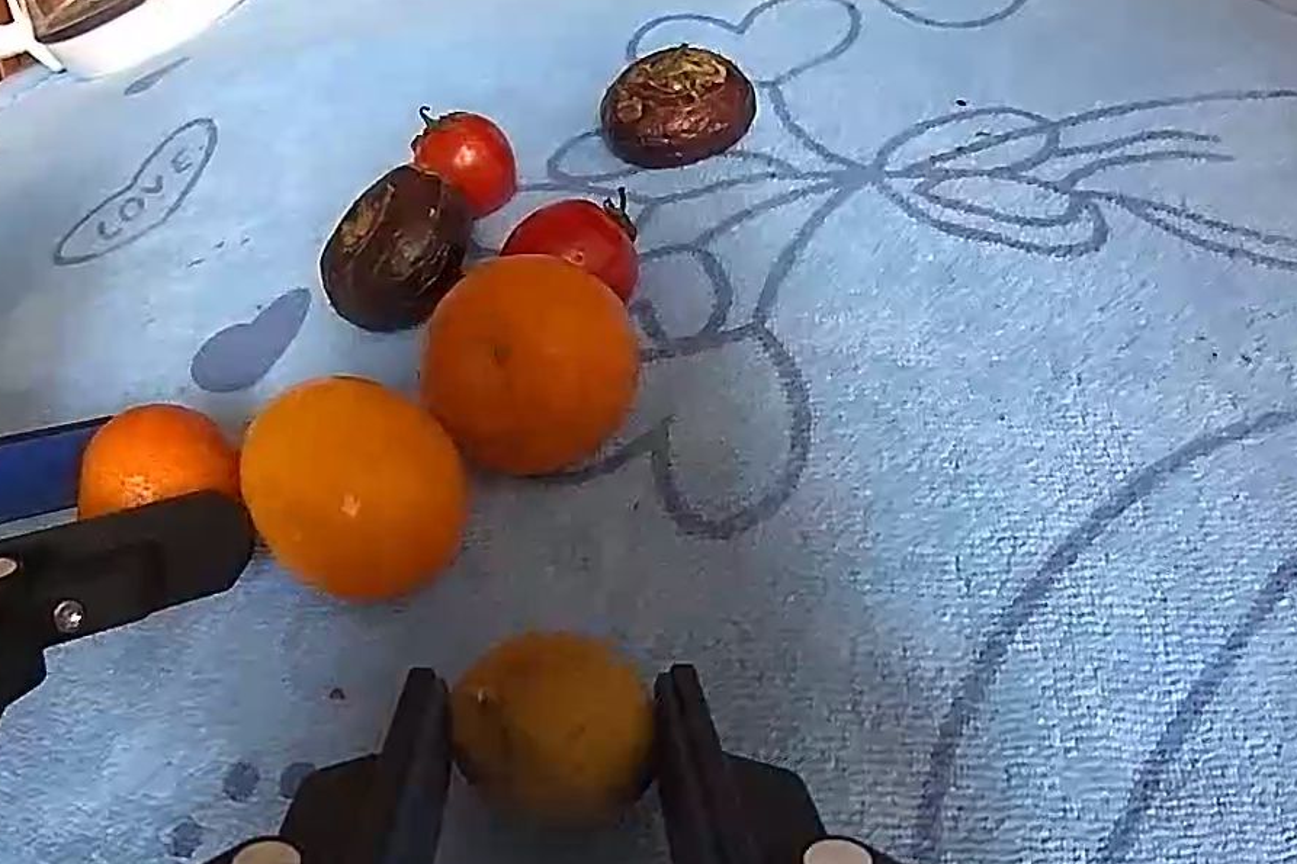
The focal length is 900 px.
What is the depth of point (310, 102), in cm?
30.7
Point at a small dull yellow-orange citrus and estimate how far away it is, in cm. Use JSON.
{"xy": [554, 725], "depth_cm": 10.8}
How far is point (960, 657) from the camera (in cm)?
12.6
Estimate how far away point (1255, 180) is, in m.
0.172
